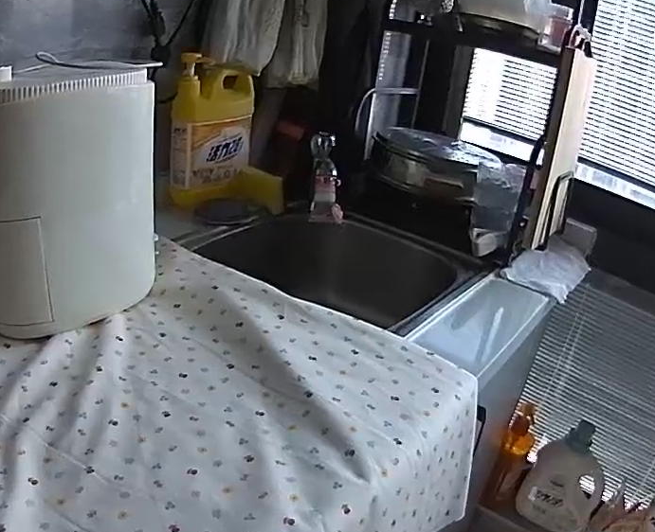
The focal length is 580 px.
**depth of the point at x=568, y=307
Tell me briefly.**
The depth of the point at x=568, y=307 is 104.7 centimeters.

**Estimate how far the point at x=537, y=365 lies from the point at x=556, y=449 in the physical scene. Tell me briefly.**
The point at x=537, y=365 lies at a distance from the point at x=556, y=449 of about 17.3 centimeters.

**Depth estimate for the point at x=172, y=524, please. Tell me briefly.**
The distance from the camera to the point at x=172, y=524 is 36.3 centimeters.

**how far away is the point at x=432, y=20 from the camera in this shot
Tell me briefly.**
The point at x=432, y=20 lies at roughly 89.2 centimeters from the camera.

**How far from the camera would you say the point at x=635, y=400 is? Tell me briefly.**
The camera is separated from the point at x=635, y=400 by 100.3 centimeters.

